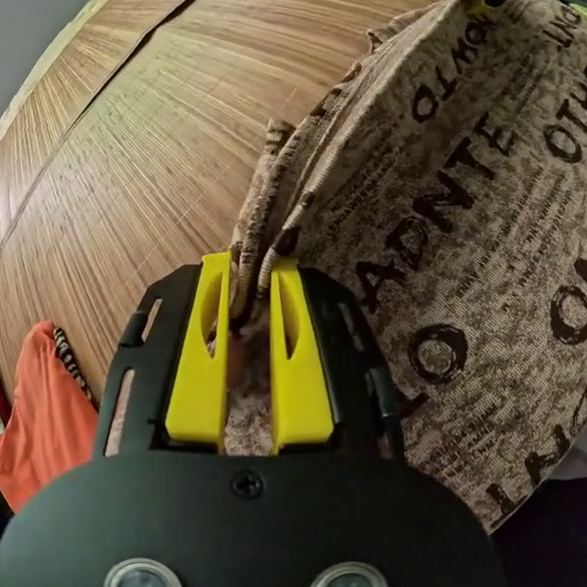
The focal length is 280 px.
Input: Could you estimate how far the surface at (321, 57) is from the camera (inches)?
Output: about 10.8 in
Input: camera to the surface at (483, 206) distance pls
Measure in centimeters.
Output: about 19.7 cm
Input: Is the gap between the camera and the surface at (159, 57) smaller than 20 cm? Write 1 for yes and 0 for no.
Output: 0
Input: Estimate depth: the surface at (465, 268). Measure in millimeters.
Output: about 197 mm
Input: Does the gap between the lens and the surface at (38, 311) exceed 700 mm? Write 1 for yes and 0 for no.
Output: 0
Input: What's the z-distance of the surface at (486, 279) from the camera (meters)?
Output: about 0.190 m
